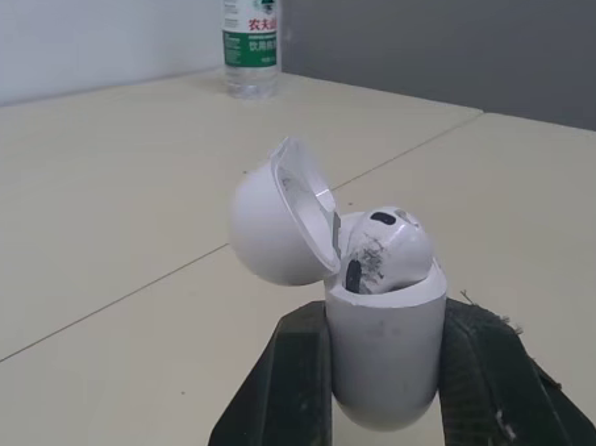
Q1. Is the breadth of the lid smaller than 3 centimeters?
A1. Yes.

